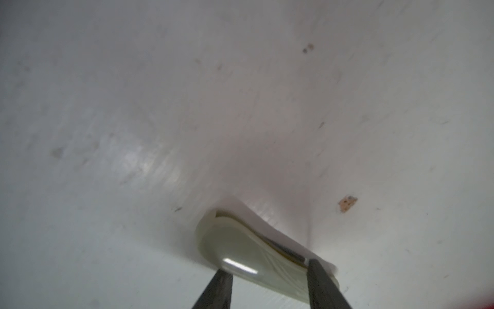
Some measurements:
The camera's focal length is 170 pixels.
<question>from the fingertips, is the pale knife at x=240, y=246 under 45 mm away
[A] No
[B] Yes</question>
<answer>B</answer>
